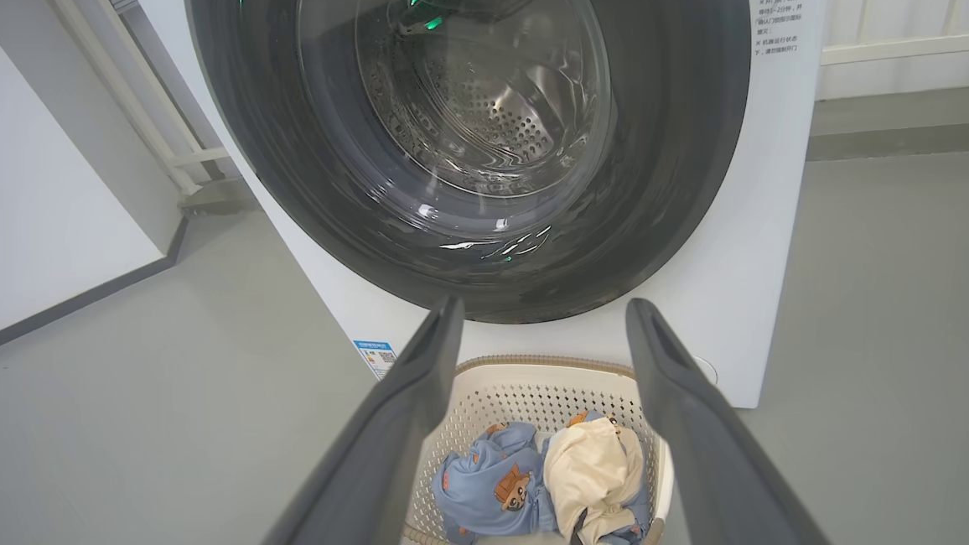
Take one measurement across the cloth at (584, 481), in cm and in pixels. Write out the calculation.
Physical size ≈ 11.1 cm
Edge pixels: (547, 485), (643, 476)
Size in pixels = √((643 − 547)² + (485 − 476)²) = 96 px
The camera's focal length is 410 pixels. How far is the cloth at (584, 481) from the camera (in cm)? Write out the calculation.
Distance from the camera = focal length × physical size / size in pixels = 410 × 11.1 / 96 = 47.4 cm
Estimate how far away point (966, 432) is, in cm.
48.7
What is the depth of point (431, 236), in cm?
47.4
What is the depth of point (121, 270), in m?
1.424
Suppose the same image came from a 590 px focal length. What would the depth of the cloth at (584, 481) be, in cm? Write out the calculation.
Distance from the camera = focal length × physical size / size in pixels = 590 × 11.1 / 96 = 68.2 cm
